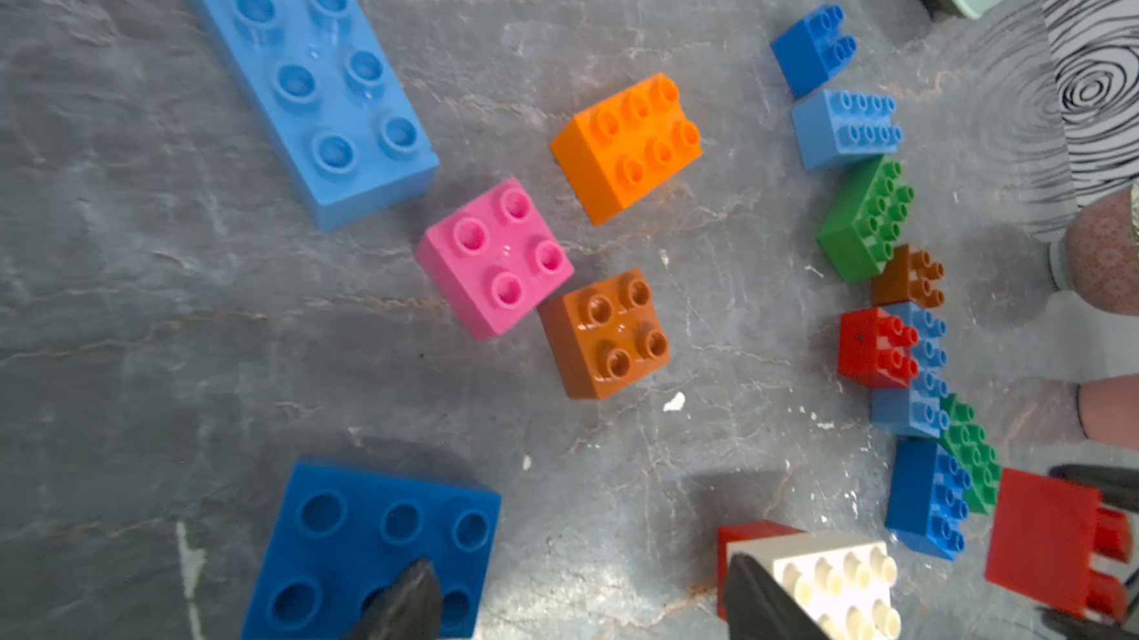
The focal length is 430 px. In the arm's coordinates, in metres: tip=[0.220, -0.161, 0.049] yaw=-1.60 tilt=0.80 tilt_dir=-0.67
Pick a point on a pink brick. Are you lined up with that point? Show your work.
Pink brick: at (494, 256)
Spot straight below the gripper: (506, 524)
Error right in the picture ≈ -0.012 m
Error up in the picture ≈ 0.072 m
Picture right, in the arm's axes = (cos(yaw), sin(yaw)) = (cos(-1.60), sin(-1.60)) = (-0.029, -1.000)
Picture up, in the arm's axes = (-sin(yaw), cos(yaw)) = (1.000, -0.029)
Move = error right × picture right + error up × picture up = -0.012 × (-0.029, -1.000) + 0.072 × (1.000, -0.029) = (0.072, 0.010) m
Goal = tip + move = (0.220, -0.161) + (0.072, 0.010) = (0.292, -0.151) m
Length of the move = √(0.072² + 0.010²) = 0.073 m
Lined up (within 0.02 m)? 0.073 ≥ 0.02, so no
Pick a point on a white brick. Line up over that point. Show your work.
White brick: at (843, 579)
Spot straight below the gripper: (506, 524)
Error right in the picture ≈ 0.100 m
Error up in the picture ≈ -0.021 m
Picture right, in the arm's axes = (cos(yaw), sin(yaw)) = (cos(-1.60), sin(-1.60)) = (-0.029, -1.000)
Picture up, in the arm's axes = (-sin(yaw), cos(yaw)) = (1.000, -0.029)
Move = error right × picture right + error up × picture up = 0.100 × (-0.029, -1.000) + (-0.021) × (1.000, -0.029) = (-0.024, -0.099) m
Goal = tip + move = (0.220, -0.161) + (-0.024, -0.099) = (0.196, -0.260) m
Length of the move = √((-0.024)² + (-0.099)²) = 0.102 m
Lined up before the move (within 0.02 m)? 0.102 ≥ 0.02, so no
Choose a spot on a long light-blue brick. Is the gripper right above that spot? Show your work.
Long light-blue brick: at (300, 69)
Spot straight below the gripper: (506, 524)
Error right in the picture ≈ -0.059 m
Error up in the picture ≈ 0.104 m
Picture right, in the arm's axes = (cos(yaw), sin(yaw)) = (cos(-1.60), sin(-1.60)) = (-0.029, -1.000)
Picture up, in the arm's axes = (-sin(yaw), cos(yaw)) = (1.000, -0.029)
Move = error right × picture right + error up × picture up = -0.059 × (-0.029, -1.000) + 0.104 × (1.000, -0.029) = (0.106, 0.056) m
Goal = tip + move = (0.220, -0.161) + (0.106, 0.056) = (0.326, -0.105) m
Length of the move = √(0.106² + 0.056²) = 0.120 m
Lined up (within 0.02 m)? 0.120 ≥ 0.02, so no
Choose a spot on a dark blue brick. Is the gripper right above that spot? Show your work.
Dark blue brick: at (339, 539)
Spot straight below the gripper: (506, 524)
Error right in the picture ≈ -0.046 m
Error up in the picture ≈ 0.008 m (measured parallel to the ground, though from here the point appears below the landing spot)
Picture right, in the arm's axes = (cos(yaw), sin(yaw)) = (cos(-1.60), sin(-1.60)) = (-0.029, -1.000)
Picture up, in the arm's axes = (-sin(yaw), cos(yaw)) = (1.000, -0.029)
Move = error right × picture right + error up × picture up = -0.046 × (-0.029, -1.000) + 0.008 × (1.000, -0.029) = (0.009, 0.046) m
Goal = tip + move = (0.220, -0.161) + (0.009, 0.046) = (0.229, -0.115) m
Length of the move = √(0.009² + 0.046²) = 0.047 m
Lined up (within 0.02 m)? 0.047 ≥ 0.02, so no
